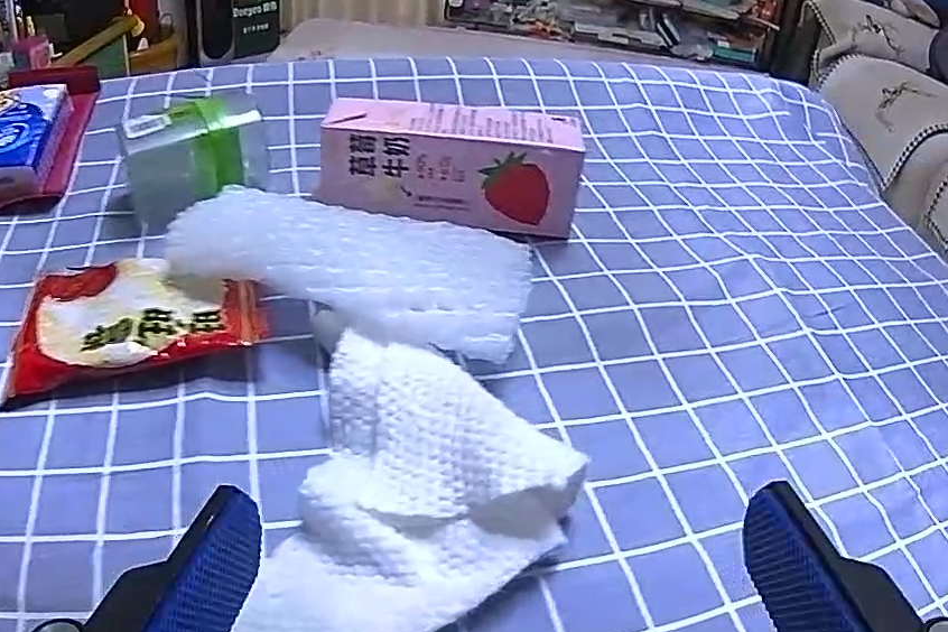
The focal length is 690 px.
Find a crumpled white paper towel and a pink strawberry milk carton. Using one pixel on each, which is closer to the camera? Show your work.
Crumpled white paper towel: at (423, 510), depth ≈ 18.6 cm
Pink strawberry milk carton: at (456, 168), depth ≈ 30.3 cm
Depths: 18.6 < 30.3
Answer: crumpled white paper towel
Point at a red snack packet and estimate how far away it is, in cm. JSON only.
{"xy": [131, 331], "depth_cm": 22.3}
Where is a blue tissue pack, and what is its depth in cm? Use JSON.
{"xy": [14, 140], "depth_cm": 29.5}
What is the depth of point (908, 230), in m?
0.383
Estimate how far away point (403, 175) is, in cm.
30.6
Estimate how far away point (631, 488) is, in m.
0.218
